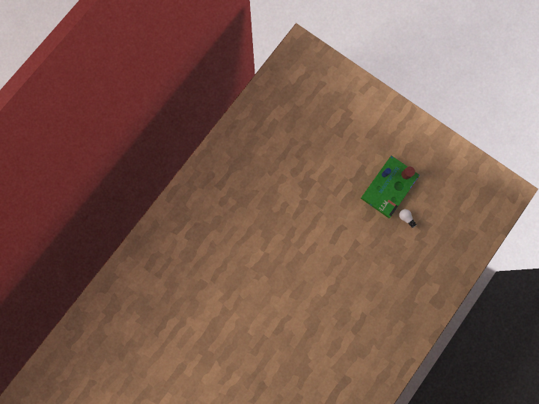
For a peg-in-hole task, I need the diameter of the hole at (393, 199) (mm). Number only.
12
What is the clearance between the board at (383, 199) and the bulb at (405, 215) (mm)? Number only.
10
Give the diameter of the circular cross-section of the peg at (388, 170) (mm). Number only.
12
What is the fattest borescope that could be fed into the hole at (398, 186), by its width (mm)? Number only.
20
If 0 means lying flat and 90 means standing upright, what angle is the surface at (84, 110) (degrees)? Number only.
90
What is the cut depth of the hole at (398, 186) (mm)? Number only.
8
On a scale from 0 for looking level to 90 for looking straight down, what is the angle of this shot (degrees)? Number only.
80
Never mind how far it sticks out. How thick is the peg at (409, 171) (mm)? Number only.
21
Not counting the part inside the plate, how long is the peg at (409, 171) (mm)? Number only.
27
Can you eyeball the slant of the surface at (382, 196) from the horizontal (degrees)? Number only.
0
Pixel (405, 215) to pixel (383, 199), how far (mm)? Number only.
53
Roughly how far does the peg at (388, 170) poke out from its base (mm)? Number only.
33
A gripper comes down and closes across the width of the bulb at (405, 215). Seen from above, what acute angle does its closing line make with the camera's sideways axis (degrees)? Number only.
36
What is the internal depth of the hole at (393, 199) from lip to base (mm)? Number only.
4
